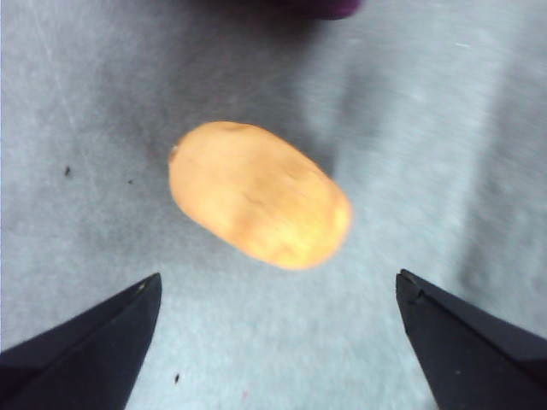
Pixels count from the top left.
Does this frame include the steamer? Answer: no
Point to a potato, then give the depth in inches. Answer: <258, 193>, 6.6 in
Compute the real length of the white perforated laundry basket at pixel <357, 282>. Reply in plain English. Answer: The camera can't see the white perforated laundry basket from here.
